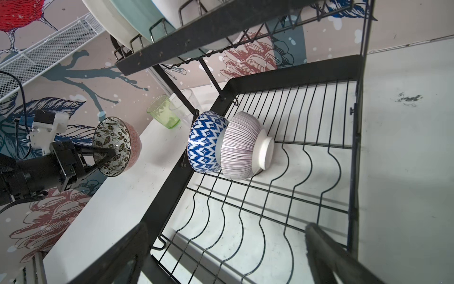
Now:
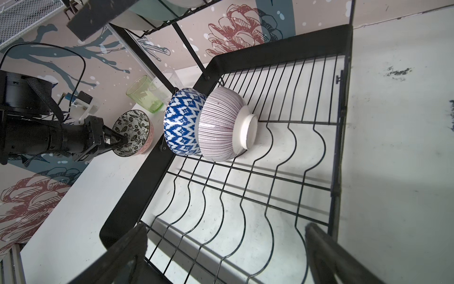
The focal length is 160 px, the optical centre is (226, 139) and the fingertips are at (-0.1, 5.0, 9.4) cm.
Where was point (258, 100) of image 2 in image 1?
[273, 121]
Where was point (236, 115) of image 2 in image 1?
[256, 139]
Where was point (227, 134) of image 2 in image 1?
[247, 156]
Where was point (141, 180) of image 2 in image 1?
[163, 195]
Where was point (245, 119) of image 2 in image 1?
[263, 142]
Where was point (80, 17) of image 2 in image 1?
[130, 60]
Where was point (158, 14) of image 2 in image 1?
[192, 55]
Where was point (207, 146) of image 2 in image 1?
[229, 166]
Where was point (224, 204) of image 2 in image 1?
[243, 222]
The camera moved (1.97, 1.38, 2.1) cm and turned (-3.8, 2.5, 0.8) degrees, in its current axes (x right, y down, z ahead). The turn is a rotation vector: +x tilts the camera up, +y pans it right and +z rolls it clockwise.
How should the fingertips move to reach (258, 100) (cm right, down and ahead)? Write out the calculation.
Match in image 1: (273, 121)
Lens distortion: small, but non-square pixels can throw off triangulation
Depth by eye ~ 31.4 cm
Right of the camera ~ 6.4 cm
Down from the camera ~ -7.2 cm
From the fingertips = (right, down, depth) - fingertips = (6.4, -7.2, 31.4) - (-0.1, 5.0, 9.4) = (6.5, -12.2, 22.0) cm
Between the fingers? no
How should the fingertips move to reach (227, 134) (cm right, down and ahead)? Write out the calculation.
Match in image 1: (247, 156)
Lens distortion: small
With the camera's turn undone = (247, 156) rotated by (3.8, -2.5, -0.8) degrees = (240, 145)
Parallax in x = 240 - 227 = 13 px
Pixels from centre = 240 - 226 = 14 px
Depth = (focal length * move right - pixels from centre * move ahead) / parallax = (160 * 1.97 - 14 * 2.1) / 13 = (315.2 - 29.4) / 13 = 285.8 / 13 = 22.0 cm
Right of the camera = (x - centre x) * depth / focal length = (227 - 226) * 22.0 / 160 = 0.1 cm
Down from the camera = (y - centre y) * depth / focal length = (134 - 139) * 22.0 / 160 = -0.7 cm
From the fingertips = (right, down, depth) - fingertips = (0.1, -0.7, 22.0) - (-0.1, 5.0, 9.4) = (0.2, -5.7, 12.6) cm
Between the fingers? no
